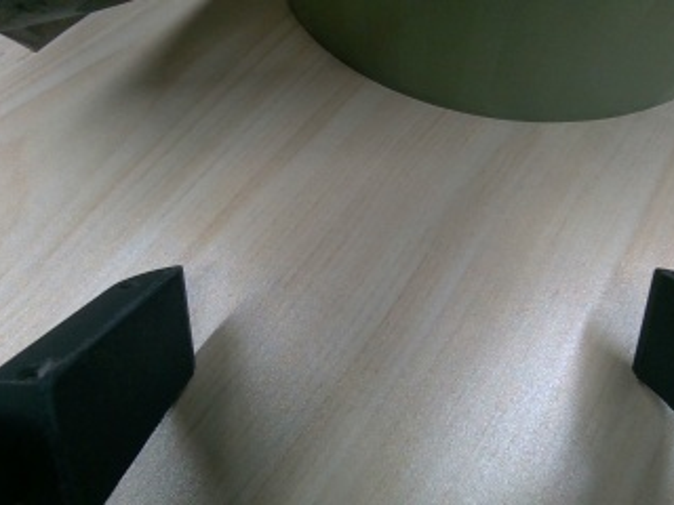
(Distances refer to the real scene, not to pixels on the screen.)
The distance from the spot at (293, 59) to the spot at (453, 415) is 11 centimetres.
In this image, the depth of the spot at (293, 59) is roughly 14 centimetres.
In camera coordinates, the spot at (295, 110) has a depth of 13 centimetres.
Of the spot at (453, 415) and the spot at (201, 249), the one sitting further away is the spot at (201, 249).
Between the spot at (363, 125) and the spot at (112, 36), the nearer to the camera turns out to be the spot at (363, 125).
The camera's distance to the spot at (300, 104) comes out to 13 centimetres.
